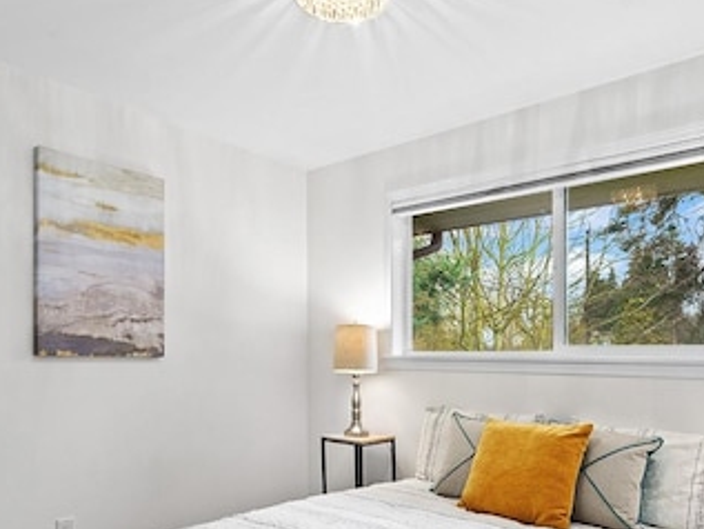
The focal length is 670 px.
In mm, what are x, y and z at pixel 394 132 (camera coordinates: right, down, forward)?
(219, -693, 3687)

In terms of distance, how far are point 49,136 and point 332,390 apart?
2.07 meters

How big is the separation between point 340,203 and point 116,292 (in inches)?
59.4

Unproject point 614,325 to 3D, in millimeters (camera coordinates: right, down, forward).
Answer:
(1186, 287, 3083)

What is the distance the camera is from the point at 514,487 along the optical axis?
242 centimetres

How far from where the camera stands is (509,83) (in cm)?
307

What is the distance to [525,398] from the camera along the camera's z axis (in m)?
3.17

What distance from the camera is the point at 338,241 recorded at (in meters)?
4.09

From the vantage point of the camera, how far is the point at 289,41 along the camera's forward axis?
8.81 ft

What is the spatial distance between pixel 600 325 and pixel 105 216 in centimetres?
236

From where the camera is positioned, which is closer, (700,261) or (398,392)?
(700,261)

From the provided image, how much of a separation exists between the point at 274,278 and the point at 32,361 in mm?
1540

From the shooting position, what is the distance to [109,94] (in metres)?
3.18

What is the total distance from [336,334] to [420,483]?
98 cm

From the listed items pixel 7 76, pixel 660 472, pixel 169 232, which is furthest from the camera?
pixel 169 232

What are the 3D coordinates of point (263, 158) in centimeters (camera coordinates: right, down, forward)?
(-53, -61, 403)

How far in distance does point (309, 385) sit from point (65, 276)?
1.73 metres

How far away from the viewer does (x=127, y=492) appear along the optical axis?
122 inches

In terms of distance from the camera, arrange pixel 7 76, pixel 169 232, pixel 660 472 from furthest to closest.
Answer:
pixel 169 232 > pixel 7 76 > pixel 660 472

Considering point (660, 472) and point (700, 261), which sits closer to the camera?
point (660, 472)

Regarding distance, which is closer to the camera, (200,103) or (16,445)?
(16,445)

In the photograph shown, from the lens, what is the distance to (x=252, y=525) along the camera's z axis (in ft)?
7.24

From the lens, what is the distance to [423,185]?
3715mm
